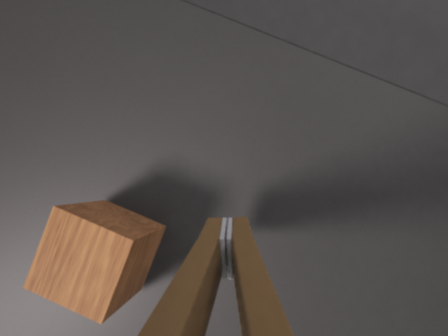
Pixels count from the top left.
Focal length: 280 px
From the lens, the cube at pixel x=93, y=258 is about 13.5 cm away.
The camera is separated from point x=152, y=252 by 16.9 cm.
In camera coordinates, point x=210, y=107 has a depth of 17.5 cm.
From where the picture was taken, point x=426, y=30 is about 98.8 cm away.
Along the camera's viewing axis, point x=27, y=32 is 19.6 cm out.
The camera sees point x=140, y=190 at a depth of 17.9 cm.
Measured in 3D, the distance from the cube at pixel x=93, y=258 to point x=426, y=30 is 128.1 cm.
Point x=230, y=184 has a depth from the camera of 17.1 cm.
